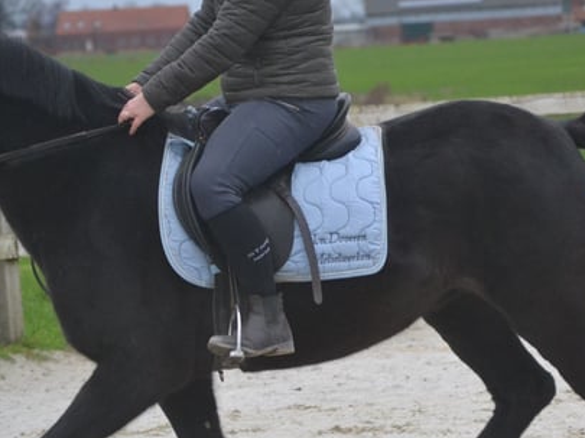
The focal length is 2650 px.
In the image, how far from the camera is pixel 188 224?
899 cm

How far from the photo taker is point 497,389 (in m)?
10.2

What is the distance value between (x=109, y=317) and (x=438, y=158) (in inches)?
57.1

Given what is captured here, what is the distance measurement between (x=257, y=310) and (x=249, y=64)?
0.85 m

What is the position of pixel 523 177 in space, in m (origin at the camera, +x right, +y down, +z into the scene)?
(0.83, -0.15, 9.50)

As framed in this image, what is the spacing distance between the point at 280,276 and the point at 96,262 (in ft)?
2.14

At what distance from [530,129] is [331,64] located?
0.89 metres

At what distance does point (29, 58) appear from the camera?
30.0ft

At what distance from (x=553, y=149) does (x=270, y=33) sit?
4.33 ft

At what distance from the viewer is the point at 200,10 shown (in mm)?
9590

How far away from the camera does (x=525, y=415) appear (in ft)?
33.2

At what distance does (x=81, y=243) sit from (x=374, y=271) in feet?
3.39

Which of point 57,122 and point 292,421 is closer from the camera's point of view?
point 57,122

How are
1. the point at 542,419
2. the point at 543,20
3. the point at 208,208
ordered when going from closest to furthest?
the point at 208,208 → the point at 542,419 → the point at 543,20

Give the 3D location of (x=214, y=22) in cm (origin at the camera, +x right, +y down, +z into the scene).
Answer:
(-27, -67, 908)

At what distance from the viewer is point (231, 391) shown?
1659cm

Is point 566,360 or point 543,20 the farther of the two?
point 543,20

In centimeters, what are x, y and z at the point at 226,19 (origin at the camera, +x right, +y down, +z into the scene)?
(-21, -64, 858)

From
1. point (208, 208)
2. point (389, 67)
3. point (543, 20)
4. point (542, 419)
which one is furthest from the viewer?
point (389, 67)

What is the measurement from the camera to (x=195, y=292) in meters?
9.17

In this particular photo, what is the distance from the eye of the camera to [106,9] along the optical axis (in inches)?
579

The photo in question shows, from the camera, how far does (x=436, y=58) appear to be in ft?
126
